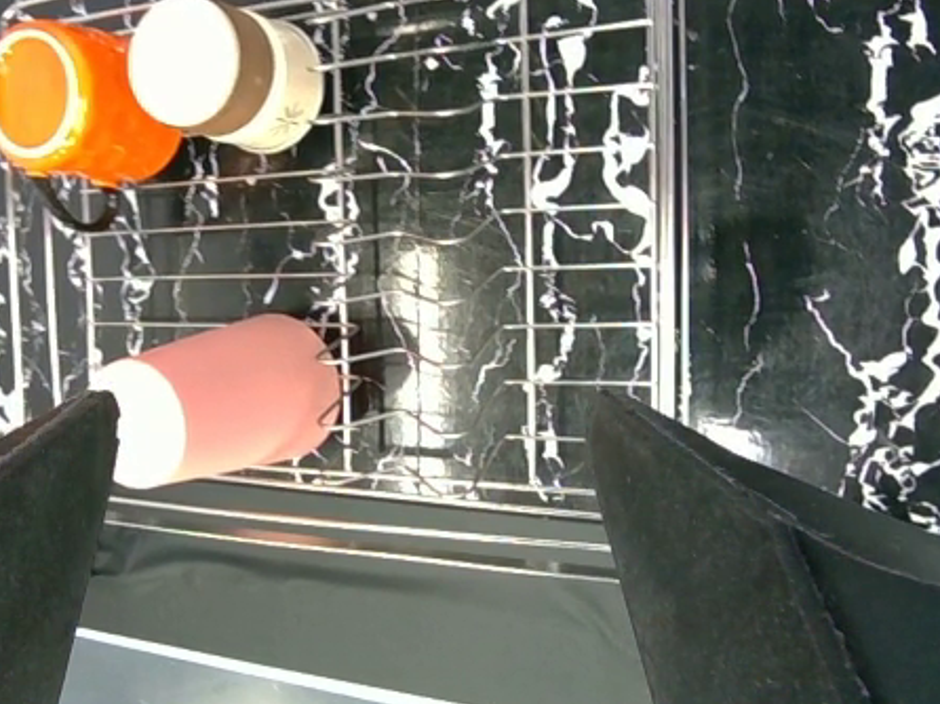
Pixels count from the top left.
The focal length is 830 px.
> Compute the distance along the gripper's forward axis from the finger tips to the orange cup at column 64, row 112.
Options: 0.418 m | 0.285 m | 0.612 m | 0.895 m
0.285 m
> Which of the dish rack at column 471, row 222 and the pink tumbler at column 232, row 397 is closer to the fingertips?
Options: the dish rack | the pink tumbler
the pink tumbler
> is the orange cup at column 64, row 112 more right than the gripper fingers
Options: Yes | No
No
